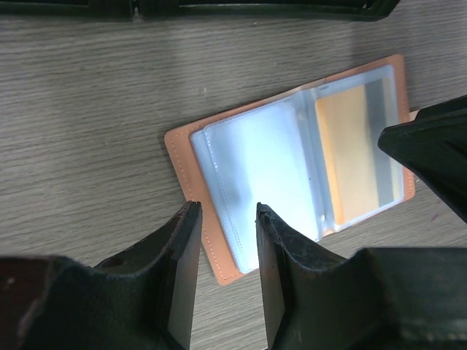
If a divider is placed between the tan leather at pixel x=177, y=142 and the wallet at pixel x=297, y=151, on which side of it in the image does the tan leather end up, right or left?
left
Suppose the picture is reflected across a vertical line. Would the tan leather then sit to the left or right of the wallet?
right
